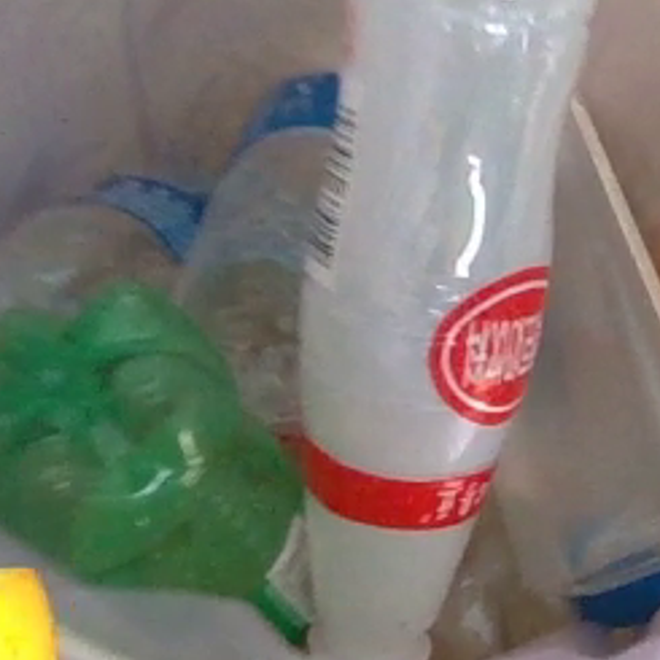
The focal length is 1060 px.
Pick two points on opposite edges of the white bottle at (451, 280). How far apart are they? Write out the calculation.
Actual span ≈ 5.2 cm
Edge pixels: (312, 257), (545, 296)
Span in the image = √((545 − 312)² + (296 − 257)²) = 236 px
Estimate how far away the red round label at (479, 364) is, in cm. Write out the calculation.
Actual span ≈ 3.1 cm
Edge pixels: (466, 417), (500, 281)
Span in the image = √((500 − 466)² + (417 − 281)²) = 140 px
Distance from the camera = focal length × actual span / span in the image = 1060 × 3.1 / 140 = 23.5 cm
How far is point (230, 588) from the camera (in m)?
0.248
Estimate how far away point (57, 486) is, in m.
0.209
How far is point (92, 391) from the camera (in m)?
0.219
